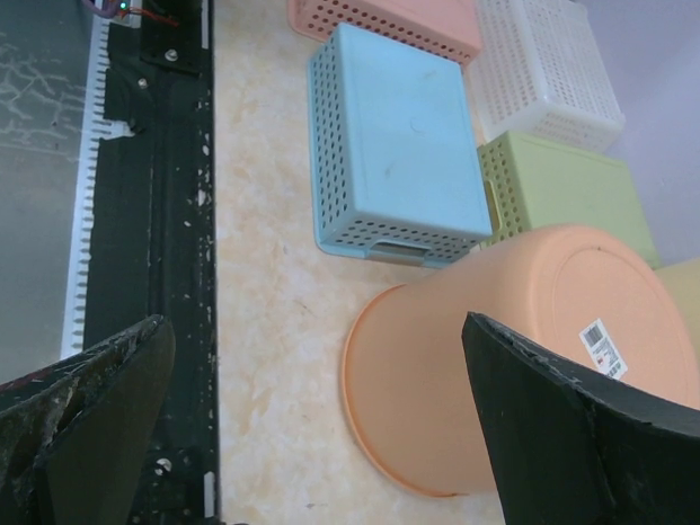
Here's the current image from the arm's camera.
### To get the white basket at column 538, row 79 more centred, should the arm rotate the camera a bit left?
No.

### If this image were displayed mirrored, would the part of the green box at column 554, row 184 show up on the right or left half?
Left.

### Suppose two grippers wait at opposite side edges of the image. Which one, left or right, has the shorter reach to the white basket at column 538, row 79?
Right.

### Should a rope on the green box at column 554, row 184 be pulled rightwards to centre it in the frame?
No.

